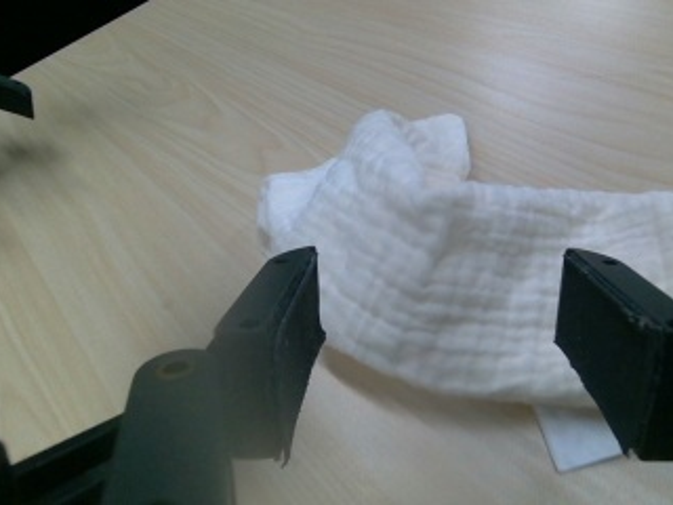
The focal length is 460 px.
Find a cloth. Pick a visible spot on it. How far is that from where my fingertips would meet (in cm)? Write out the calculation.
Where the fingertips would meet: pixel (434, 287), depth ≈ 11.2 cm
Cloth: pixel (440, 247), depth ≈ 15.5 cm
Ahead = object depth - fingertip depth = 15.5 - 11.2 = 4.3 cm
Right of the fingertips ≈ 0.5 cm
Down from the fingertips ≈ -1.0 cm
Distance = sqrt(ahead^2 + right^2 + down^2) = sqrt(4.3^2 + 0.5^2 + (-1.0)^2) = 4.4 cm
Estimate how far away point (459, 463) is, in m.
0.156
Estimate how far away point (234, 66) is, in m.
0.365
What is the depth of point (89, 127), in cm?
35.7
